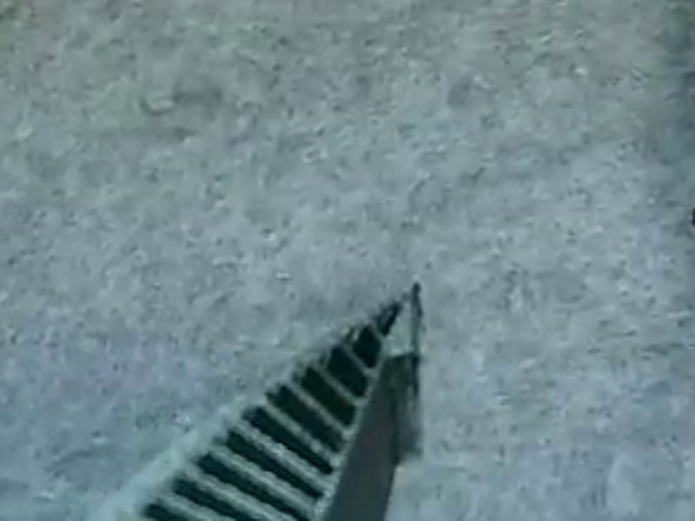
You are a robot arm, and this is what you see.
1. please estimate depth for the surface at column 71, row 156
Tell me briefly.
27.9 centimeters or so.
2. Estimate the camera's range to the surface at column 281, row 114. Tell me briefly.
It's about 26.9 centimeters away.
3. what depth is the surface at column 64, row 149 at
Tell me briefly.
Approximately 28.0 centimeters.
